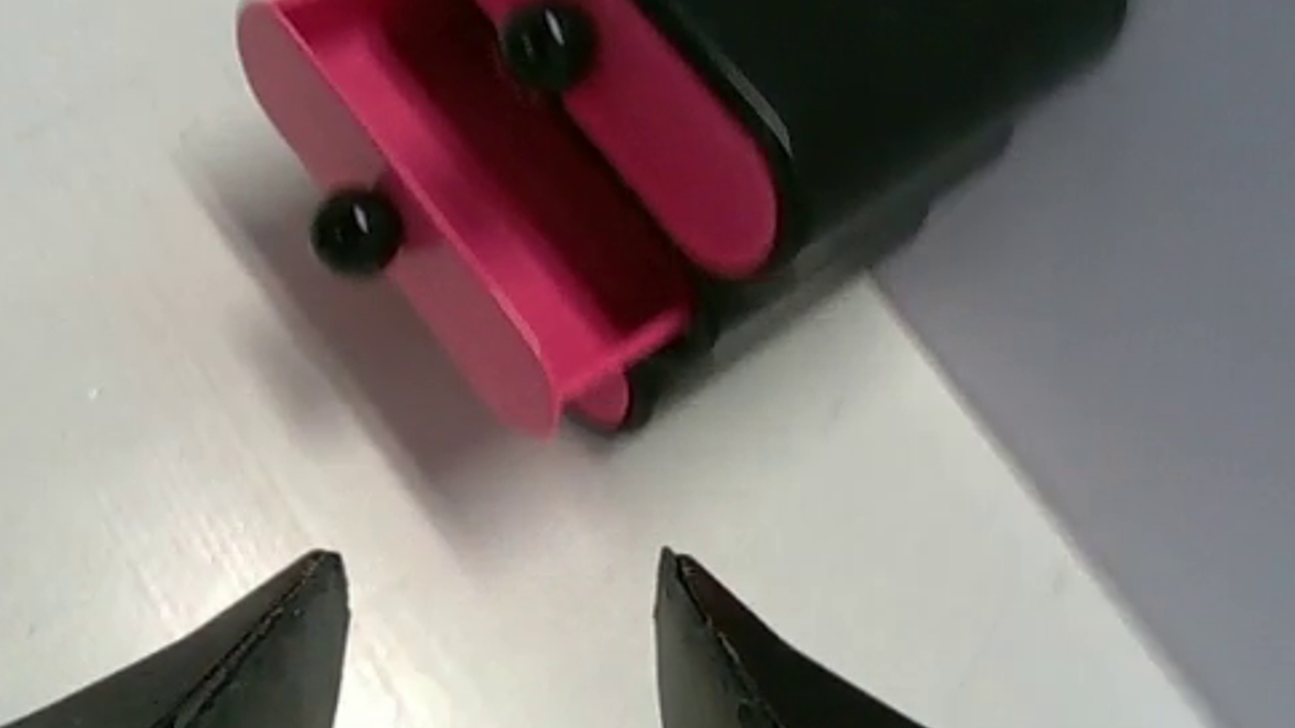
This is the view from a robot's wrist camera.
Width-wise, the dark round drawer knob located at (x=552, y=33) comes in at 2.8 centimetres.
The estimated depth of the pulled-out bottom pink drawer located at (x=533, y=266) from the camera is 37.7 centimetres.
Along the camera's viewing axis, the dark round drawer knob located at (x=552, y=33) is 30.8 centimetres out.
